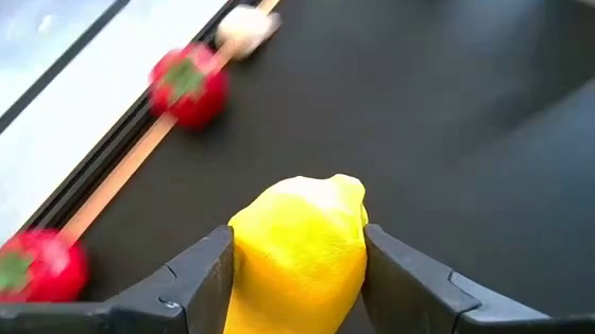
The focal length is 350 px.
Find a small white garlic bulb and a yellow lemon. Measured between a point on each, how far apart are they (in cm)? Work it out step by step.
Small white garlic bulb: pixel (247, 27), depth ≈ 34.1 cm
Yellow lemon: pixel (299, 228), depth ≈ 9.5 cm
Gap across the image ≈ 17.0 cm
Depth gap = 34.1 − 9.5 = 24.6 cm
Distance = √(gap across the image² + depth gap²) = √(17.0² + 24.6²) = 29.9 cm
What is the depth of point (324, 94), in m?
0.340
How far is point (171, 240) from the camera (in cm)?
30.2
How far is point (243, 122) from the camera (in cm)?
33.8
